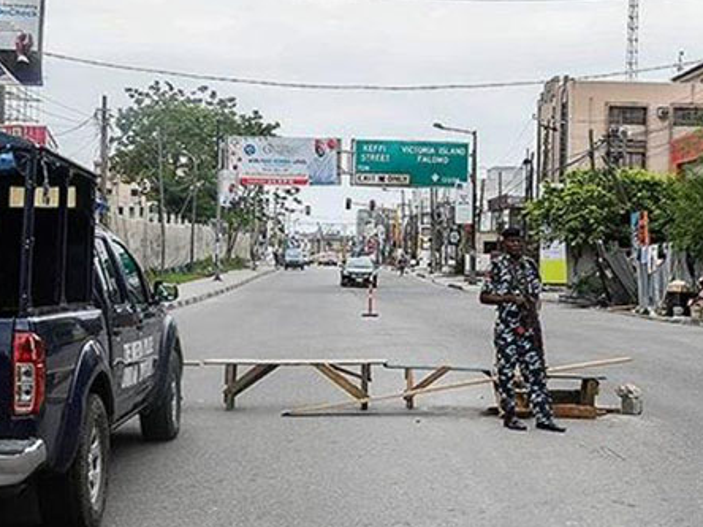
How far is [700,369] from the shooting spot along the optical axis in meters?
17.5

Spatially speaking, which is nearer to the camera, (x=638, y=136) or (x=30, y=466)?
(x=30, y=466)

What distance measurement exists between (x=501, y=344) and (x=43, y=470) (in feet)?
17.9

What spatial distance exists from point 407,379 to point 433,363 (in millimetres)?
5056

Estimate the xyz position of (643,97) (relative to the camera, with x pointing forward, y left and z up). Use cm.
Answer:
(7489, -1760, 1002)

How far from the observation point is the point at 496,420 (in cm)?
1189

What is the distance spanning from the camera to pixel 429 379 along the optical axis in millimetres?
12397

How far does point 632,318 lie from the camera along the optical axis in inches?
1310

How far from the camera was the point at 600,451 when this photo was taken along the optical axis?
10.1 meters

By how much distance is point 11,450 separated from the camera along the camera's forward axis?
243 inches

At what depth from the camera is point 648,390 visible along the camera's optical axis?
1456 centimetres

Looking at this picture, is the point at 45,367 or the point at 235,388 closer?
the point at 45,367

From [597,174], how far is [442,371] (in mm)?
31060

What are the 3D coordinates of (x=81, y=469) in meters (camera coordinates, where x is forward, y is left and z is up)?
(6.90, 1.47, -1.12)

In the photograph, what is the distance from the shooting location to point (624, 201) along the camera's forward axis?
4042 cm

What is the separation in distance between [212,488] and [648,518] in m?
2.94

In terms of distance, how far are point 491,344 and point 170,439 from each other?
37.6 feet

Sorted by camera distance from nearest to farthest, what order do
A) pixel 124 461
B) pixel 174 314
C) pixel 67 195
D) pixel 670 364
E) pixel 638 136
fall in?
pixel 67 195 < pixel 124 461 < pixel 670 364 < pixel 174 314 < pixel 638 136

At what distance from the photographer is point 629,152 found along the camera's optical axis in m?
72.2

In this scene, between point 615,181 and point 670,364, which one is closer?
point 670,364

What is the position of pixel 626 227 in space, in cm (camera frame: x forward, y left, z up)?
(4034, -892, 118)

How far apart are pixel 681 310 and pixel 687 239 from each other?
297 cm

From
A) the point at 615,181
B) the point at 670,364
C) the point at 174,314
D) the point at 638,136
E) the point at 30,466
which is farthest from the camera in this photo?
the point at 638,136
